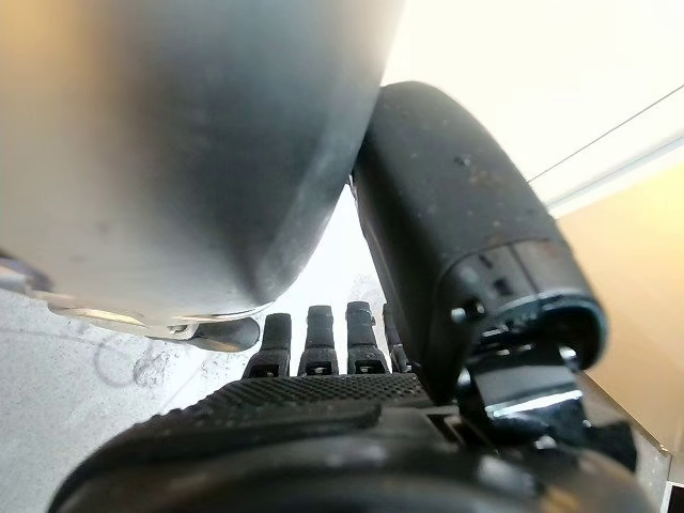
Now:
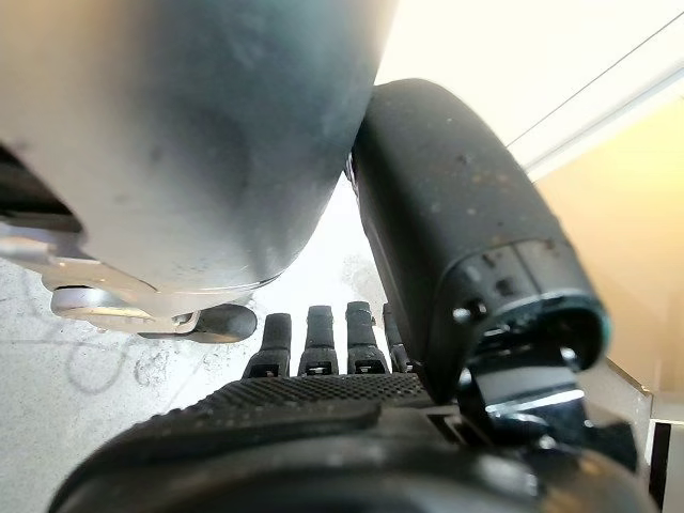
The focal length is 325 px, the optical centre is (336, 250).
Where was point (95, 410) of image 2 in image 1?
[90, 405]
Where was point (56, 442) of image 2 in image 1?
[48, 433]
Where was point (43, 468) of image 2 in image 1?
[32, 458]
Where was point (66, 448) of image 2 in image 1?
[57, 440]
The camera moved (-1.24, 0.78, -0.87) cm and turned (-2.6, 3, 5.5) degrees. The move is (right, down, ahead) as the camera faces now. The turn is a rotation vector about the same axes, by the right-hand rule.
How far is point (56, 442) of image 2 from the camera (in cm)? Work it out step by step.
Same point in image 1: (48, 433)
Lens distortion: small
Corrected for the turn = (48, 433) rotated by (2.6, -3, -5.5) degrees = (44, 450)
Disparity in x = 44 - 56 = -12 px
Pixels from centre = 44 - 336 = -292 px
Depth = (focal length * move right - pixels from centre * move ahead) / disparity = (325 * (-1.24) - (-292) * (-0.87)) / (-12) = (-403 - 254.04) / (-12) = -657.04 / (-12) = 54.8 cm
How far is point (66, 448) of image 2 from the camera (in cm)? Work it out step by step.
Same point in image 1: (57, 440)
Lens distortion: small
Corrected for the turn = (57, 440) rotated by (2.6, -3, -5.5) degrees = (54, 456)
Disparity in x = 54 - 66 = -12 px
Pixels from centre = 54 - 336 = -282 px
Depth = (focal length * move right - pixels from centre * move ahead) / disparity = (325 * (-1.24) - (-282) * (-0.87)) / (-12) = (-403 - 245.34) / (-12) = -648.34 / (-12) = 54.0 cm
